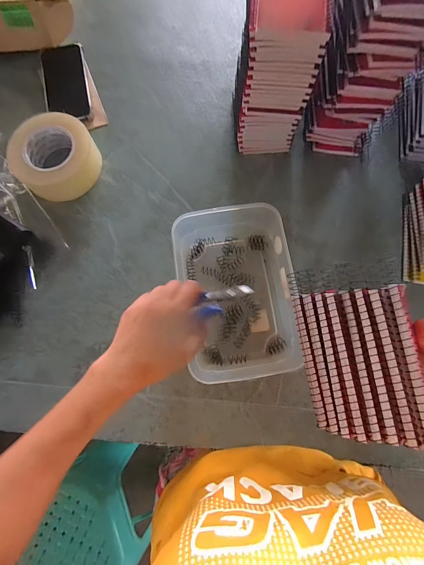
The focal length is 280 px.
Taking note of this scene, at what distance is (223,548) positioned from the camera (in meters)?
0.19

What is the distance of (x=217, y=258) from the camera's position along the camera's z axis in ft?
1.47

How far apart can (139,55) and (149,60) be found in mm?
24

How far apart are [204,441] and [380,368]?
27.3cm

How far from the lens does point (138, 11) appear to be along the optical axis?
1.963 feet

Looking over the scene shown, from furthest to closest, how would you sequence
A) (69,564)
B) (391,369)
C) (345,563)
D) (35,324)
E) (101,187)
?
1. (69,564)
2. (101,187)
3. (35,324)
4. (391,369)
5. (345,563)

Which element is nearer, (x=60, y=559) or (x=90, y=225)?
(x=90, y=225)

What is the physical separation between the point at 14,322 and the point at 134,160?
33.6 centimetres

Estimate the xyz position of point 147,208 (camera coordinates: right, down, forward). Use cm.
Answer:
(-11.0, -12.7, 48.5)

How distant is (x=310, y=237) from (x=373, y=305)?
0.25m

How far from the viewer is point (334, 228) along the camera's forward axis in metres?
0.47

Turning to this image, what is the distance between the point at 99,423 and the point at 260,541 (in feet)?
0.49

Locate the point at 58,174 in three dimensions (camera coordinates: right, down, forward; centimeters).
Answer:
(-25.0, -17.6, 45.8)

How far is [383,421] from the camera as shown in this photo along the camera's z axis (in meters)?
0.24

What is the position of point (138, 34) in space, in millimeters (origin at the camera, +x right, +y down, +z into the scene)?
(-153, -512, 583)

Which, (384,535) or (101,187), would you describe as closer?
(384,535)

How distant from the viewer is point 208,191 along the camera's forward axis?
0.49 metres

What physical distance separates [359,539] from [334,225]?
0.41 metres

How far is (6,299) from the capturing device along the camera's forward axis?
0.43 metres

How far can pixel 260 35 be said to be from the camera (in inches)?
12.74

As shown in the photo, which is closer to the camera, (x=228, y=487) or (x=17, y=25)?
(x=228, y=487)

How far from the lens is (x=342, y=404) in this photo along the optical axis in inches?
9.98

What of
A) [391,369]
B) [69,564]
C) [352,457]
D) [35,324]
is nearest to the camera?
[391,369]
